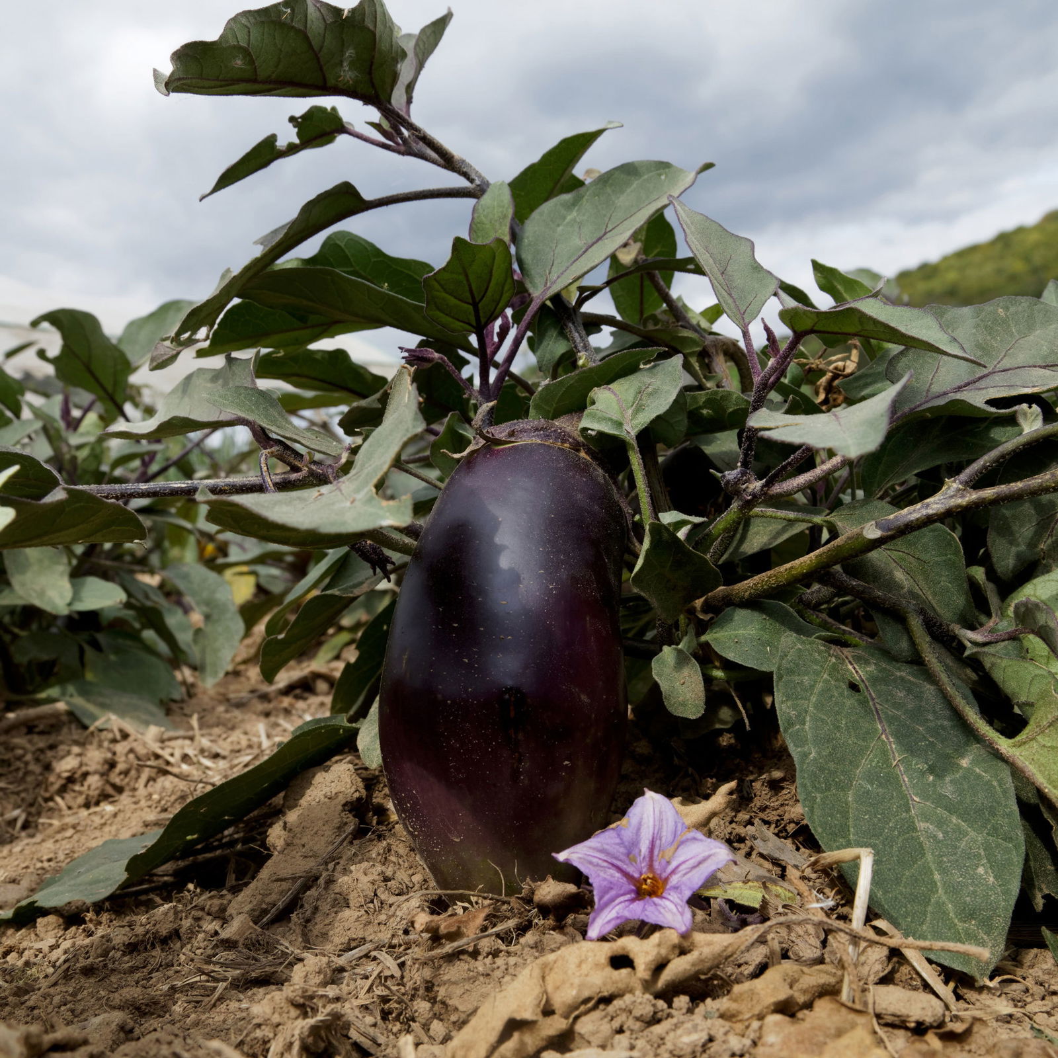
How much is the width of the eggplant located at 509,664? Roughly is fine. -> ~3 in
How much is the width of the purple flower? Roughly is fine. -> ~2 in
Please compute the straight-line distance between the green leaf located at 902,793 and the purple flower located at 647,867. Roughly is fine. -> ~4 in
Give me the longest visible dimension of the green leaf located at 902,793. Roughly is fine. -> ~5 in
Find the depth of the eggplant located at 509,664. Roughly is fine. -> ~19 in
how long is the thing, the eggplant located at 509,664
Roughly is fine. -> ~7 in
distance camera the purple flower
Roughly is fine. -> ~19 in
